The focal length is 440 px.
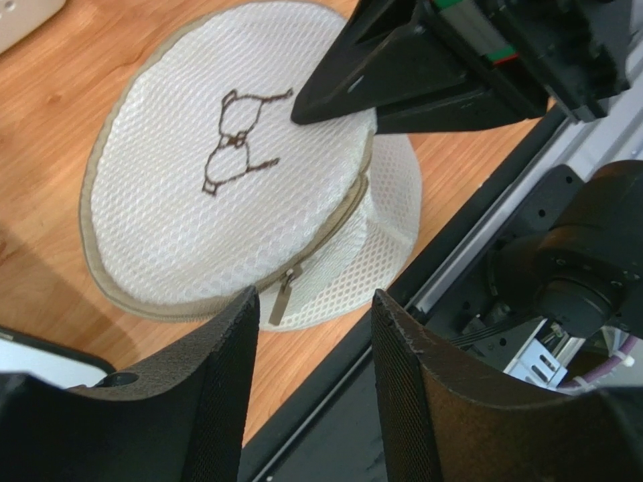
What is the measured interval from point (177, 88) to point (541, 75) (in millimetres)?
163

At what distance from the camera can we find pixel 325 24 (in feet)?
0.647

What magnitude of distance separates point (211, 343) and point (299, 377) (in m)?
0.223

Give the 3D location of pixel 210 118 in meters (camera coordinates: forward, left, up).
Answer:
(0.197, 0.050, 0.056)

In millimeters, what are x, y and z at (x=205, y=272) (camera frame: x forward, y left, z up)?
(158, 42, -11)

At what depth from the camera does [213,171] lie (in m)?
0.182

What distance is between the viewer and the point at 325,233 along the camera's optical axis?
0.151 meters

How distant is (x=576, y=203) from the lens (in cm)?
23.9

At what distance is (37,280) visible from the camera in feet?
0.922

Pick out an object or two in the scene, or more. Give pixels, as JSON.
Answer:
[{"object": "round cream mesh laundry bag", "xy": [214, 201]}]

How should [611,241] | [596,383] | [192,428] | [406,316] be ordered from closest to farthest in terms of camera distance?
1. [192,428]
2. [406,316]
3. [611,241]
4. [596,383]

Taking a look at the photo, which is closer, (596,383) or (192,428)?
(192,428)

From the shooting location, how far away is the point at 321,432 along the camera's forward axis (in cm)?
30.3

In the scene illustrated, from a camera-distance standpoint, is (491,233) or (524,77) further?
(491,233)

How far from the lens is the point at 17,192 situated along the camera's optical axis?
285 millimetres

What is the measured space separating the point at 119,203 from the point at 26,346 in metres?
0.101

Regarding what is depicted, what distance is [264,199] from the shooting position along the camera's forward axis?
16.5 cm

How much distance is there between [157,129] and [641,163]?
0.246 metres
